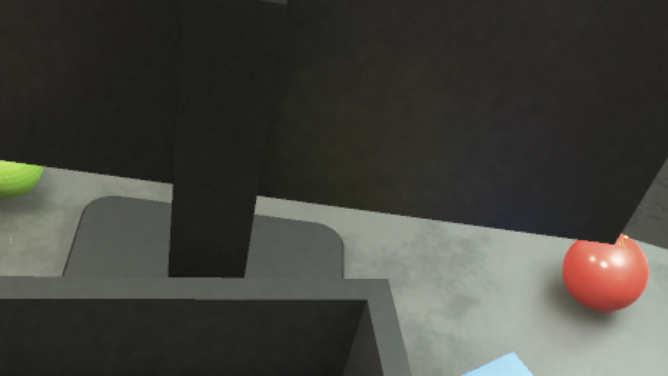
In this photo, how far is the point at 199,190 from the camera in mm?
547

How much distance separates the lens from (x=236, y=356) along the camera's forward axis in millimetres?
409

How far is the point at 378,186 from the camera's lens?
22.79 inches

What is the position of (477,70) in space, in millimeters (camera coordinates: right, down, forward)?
(86, -71, 515)

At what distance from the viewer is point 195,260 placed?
1.945 feet

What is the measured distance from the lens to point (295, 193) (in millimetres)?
584

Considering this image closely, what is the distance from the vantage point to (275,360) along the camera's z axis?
16.37 inches

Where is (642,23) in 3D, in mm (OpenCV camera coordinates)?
(178, -94, 492)

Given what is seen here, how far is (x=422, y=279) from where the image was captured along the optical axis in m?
0.71

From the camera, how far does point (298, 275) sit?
67.7cm

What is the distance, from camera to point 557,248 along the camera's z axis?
77.1cm
